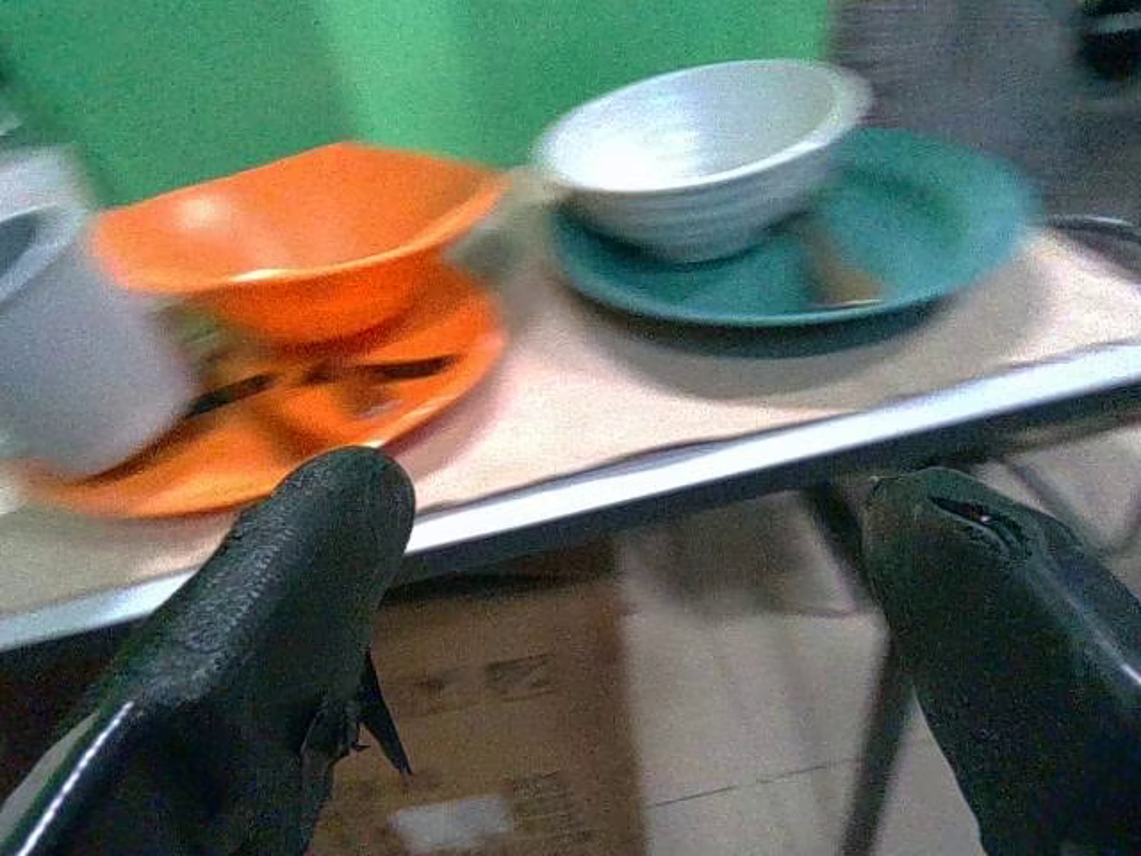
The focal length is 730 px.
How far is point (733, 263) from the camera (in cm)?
37.2
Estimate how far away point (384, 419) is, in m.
0.305
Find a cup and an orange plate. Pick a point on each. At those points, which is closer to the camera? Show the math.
Cup: pixel (93, 378), depth ≈ 27.4 cm
Orange plate: pixel (223, 459), depth ≈ 30.8 cm
Depths: 27.4 < 30.8
Answer: cup
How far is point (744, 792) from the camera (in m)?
0.824
